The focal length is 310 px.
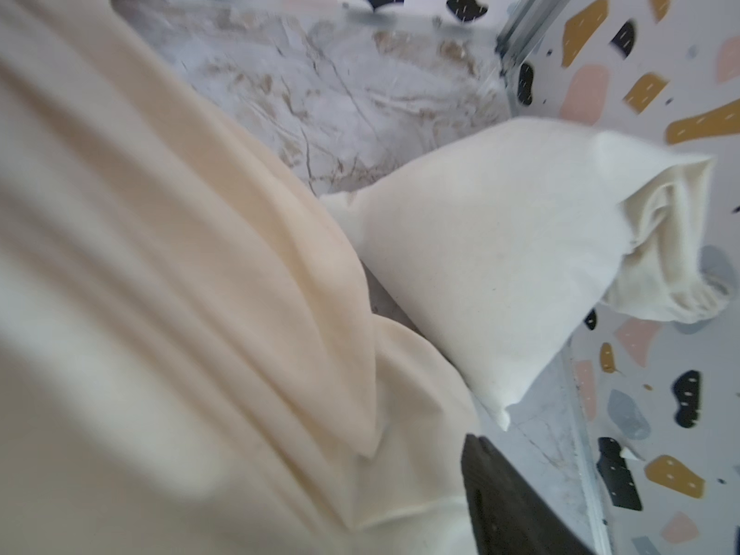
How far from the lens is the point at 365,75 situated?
11.04 inches

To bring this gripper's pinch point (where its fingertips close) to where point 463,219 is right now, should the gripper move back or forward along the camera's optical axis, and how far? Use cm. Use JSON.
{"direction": "forward", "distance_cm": 8.2}

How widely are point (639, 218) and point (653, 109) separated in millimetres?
154

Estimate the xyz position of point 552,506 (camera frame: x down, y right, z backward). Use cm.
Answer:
(16.6, 14.2, -24.2)

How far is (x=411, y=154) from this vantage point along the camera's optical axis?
0.274m

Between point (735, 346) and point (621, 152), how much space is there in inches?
6.82

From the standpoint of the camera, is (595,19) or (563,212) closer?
(563,212)

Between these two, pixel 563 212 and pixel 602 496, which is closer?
pixel 563 212

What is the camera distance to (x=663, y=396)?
254 millimetres

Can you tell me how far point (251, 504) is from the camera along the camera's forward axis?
85 millimetres

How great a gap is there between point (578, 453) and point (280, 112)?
360mm

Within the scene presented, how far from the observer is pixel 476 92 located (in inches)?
12.11

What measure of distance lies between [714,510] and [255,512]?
337 mm

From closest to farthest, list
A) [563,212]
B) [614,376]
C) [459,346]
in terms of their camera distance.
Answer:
[563,212] → [459,346] → [614,376]

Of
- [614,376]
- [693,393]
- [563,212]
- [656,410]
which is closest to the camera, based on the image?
[563,212]

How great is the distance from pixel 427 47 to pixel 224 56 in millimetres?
188

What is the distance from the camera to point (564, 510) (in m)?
0.244

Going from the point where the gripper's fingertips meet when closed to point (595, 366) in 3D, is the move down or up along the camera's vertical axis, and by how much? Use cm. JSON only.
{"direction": "down", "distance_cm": 3.2}

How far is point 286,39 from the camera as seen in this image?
0.269 metres

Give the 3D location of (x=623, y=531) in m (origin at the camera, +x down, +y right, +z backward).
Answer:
(0.222, 0.238, -0.293)

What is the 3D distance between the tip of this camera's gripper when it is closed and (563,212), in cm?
14.3

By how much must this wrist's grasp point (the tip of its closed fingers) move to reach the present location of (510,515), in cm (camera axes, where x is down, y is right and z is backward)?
(0.0, 3.0, 2.6)

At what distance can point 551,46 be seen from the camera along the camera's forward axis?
1.053 feet

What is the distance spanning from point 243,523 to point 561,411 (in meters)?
0.267

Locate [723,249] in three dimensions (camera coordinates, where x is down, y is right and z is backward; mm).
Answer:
(-18, 243, -212)

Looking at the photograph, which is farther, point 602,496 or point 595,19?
point 602,496

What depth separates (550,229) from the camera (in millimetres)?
162
